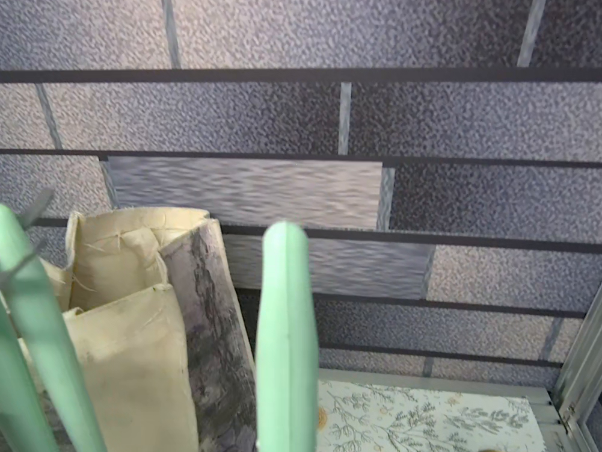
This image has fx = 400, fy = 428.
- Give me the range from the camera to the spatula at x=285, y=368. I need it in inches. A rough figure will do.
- 3 inches
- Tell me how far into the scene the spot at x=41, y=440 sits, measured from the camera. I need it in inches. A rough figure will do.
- 5 inches
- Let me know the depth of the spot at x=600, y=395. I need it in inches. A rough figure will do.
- 22 inches
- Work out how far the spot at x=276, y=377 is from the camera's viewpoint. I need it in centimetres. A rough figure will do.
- 7 centimetres
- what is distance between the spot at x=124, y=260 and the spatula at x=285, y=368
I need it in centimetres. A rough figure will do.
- 44 centimetres
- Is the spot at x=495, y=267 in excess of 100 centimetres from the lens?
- No
